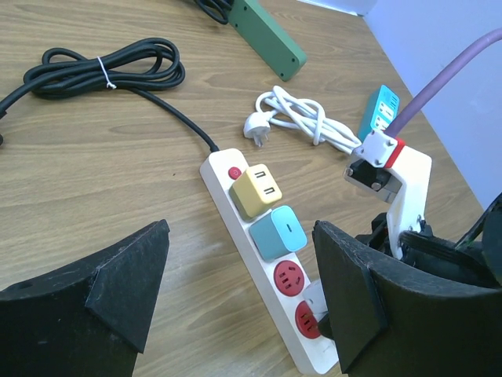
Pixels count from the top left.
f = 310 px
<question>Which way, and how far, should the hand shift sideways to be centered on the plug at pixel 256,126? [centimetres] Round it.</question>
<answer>right 1 cm</answer>
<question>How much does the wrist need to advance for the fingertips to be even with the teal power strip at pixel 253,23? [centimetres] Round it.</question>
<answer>43 cm</answer>
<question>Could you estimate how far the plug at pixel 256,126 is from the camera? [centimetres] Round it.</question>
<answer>39 cm</answer>
